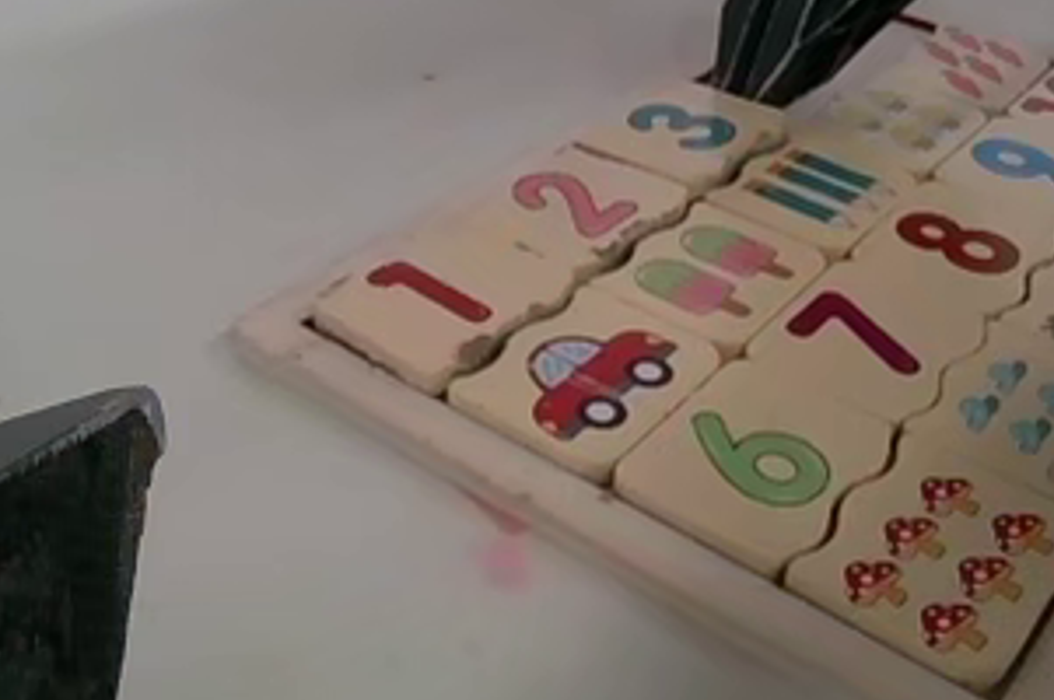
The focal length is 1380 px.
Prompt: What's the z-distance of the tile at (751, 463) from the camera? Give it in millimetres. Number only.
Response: 188

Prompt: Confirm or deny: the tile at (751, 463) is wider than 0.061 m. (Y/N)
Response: N

